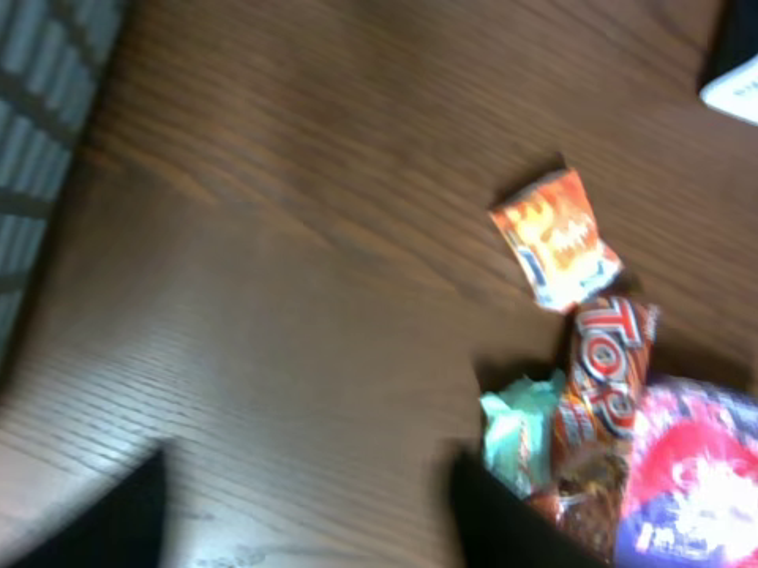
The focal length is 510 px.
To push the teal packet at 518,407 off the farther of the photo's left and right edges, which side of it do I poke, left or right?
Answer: right
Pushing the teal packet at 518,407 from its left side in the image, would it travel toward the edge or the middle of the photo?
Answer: the edge
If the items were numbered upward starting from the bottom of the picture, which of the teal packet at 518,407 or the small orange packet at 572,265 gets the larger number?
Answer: the small orange packet
